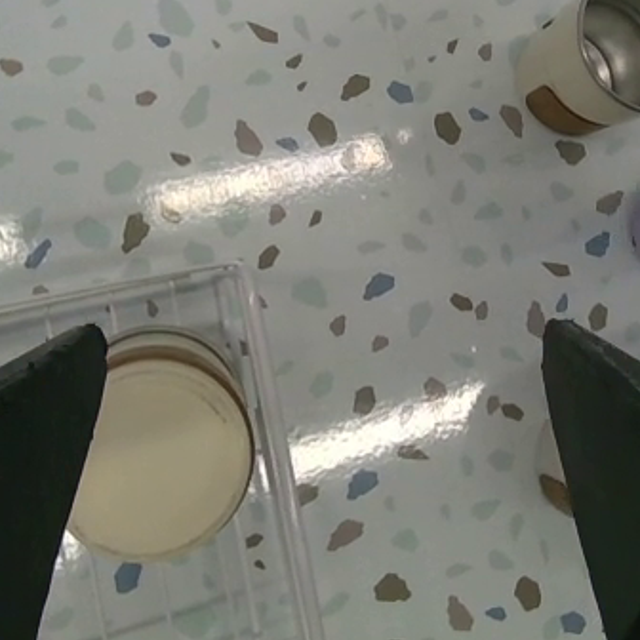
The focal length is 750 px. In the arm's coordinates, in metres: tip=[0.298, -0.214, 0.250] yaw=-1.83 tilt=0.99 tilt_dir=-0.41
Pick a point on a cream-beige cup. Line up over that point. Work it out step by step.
Cream-beige cup: at (627, 52)
Going straight down, the gripper lands at: (237, 318)
Gap right in the image: about 0.211 m
Gap up in the image: about 0.149 m
Image right, in the arm's axes = (cos(yaw), sin(yaw)) = (cos(-1.83), sin(-1.83)) = (-0.256, -0.967)
Image up, in the arm's axes = (-sin(yaw), cos(yaw)) = (0.967, -0.256)
Move = gap right * image right + gap up * image up = 0.211 * (-0.256, -0.967) + 0.149 * (0.967, -0.256) = (0.090, -0.242) m
Goal = tip + move = (0.298, -0.214) + (0.090, -0.242) = (0.388, -0.456) m
Length of the move = sqrt(0.090^2 + (-0.242)^2) = 0.258 m
Lined up before moving (within 0.02 m)? 0.258 >= 0.02, so no
